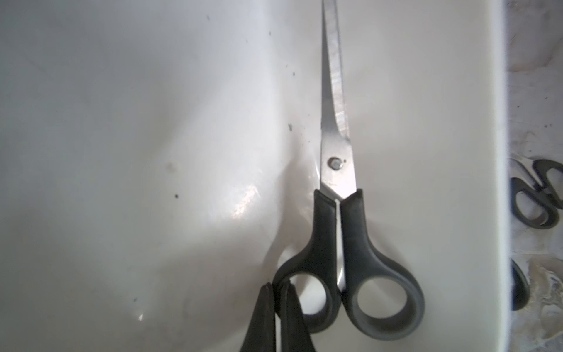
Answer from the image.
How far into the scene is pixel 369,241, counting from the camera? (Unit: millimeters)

93

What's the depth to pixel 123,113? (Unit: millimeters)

66

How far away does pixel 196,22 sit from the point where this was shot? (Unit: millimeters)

68

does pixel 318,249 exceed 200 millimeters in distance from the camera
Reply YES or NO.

NO

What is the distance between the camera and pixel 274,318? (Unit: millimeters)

71

